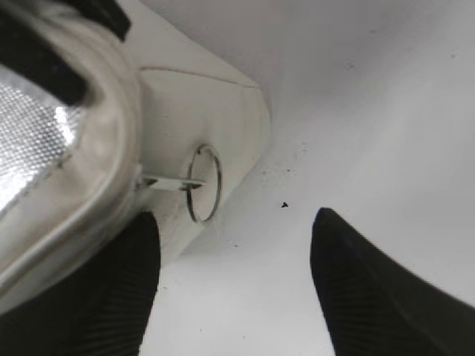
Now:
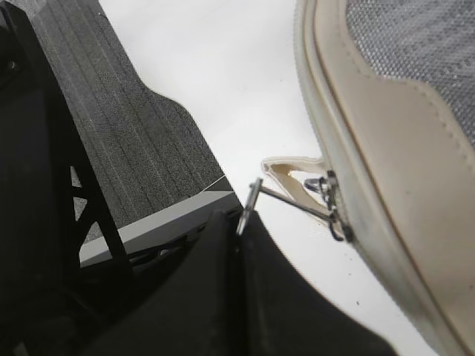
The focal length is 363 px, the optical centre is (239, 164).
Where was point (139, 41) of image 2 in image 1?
out of view
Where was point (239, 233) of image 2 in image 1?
on the gripper
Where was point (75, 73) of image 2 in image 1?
out of view
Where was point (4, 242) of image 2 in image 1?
out of view
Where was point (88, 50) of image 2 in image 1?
out of view
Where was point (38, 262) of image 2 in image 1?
out of view
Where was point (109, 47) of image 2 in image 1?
out of view
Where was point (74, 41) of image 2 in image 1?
out of view
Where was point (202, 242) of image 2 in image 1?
on the gripper
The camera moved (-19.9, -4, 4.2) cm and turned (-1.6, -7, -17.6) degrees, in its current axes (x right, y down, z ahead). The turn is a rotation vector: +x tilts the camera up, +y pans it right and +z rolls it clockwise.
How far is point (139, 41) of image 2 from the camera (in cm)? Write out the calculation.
Match in image 1: out of view, so can't triangulate
Depth ≈ 32.9 cm
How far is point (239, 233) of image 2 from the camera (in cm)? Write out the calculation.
Match in image 1: it moves with the camera, so can't triangulate
Depth ≈ 10.3 cm
